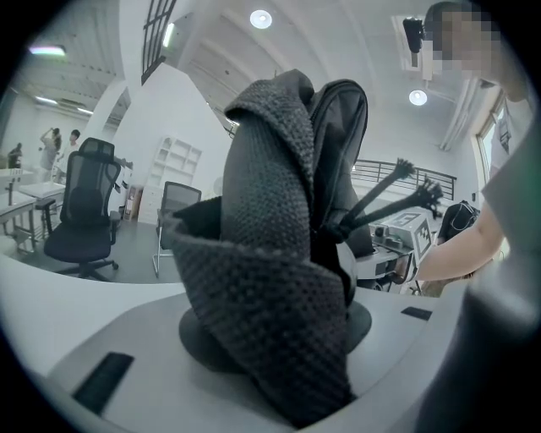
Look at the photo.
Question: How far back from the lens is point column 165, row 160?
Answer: 222 centimetres.

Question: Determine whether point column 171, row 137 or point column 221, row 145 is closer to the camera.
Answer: Point column 171, row 137.

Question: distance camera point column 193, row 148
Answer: 263 centimetres.

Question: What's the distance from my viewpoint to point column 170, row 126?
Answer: 207 centimetres.

